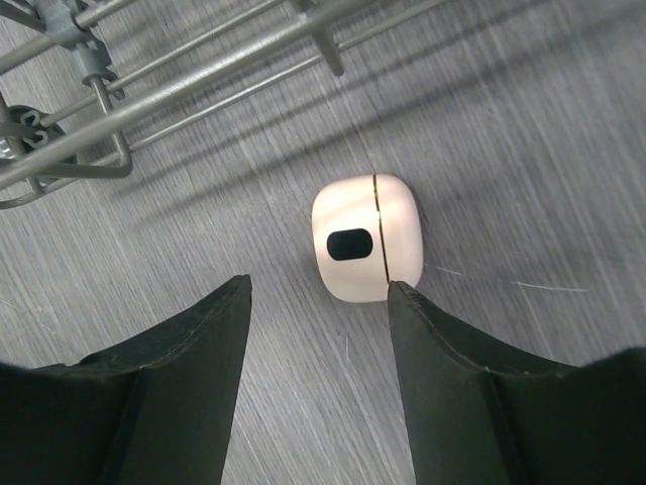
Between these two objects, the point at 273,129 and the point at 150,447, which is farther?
the point at 273,129

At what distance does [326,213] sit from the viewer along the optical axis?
0.160 meters

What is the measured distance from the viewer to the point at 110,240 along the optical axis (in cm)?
20.5

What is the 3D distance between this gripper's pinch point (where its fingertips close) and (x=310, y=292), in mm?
41

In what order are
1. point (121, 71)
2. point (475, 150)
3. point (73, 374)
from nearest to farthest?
point (73, 374), point (475, 150), point (121, 71)

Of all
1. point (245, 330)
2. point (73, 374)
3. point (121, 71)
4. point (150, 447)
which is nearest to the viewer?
point (73, 374)

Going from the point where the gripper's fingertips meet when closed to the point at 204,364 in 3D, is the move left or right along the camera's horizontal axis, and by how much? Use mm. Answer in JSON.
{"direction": "left", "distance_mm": 26}

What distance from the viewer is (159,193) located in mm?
196

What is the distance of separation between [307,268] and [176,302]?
7.2 centimetres

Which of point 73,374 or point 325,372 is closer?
point 73,374

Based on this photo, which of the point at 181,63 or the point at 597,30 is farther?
the point at 181,63

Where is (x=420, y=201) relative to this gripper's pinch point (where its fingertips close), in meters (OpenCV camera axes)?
(0.045, -0.036, 0.025)

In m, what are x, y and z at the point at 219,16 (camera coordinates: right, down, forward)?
(-0.048, -0.103, 0.179)

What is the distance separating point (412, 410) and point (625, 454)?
0.076 metres

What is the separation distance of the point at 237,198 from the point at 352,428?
126 mm

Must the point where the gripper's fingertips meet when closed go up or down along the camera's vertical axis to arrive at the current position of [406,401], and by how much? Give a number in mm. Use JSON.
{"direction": "down", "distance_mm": 29}

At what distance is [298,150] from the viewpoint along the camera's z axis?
0.181 m

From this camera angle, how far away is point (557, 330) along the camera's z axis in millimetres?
171

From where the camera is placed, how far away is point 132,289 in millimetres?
207

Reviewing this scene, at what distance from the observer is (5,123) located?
0.507 ft

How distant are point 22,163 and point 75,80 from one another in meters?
0.127

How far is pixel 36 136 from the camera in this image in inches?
6.44

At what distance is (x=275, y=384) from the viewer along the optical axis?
0.654 feet

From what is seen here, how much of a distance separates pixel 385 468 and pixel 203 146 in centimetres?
18.1

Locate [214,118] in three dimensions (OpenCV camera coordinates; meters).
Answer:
(-0.052, -0.058, 0.186)

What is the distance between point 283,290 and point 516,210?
0.111m

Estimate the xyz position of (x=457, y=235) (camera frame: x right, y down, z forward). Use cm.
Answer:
(5.9, -0.3, 17.4)
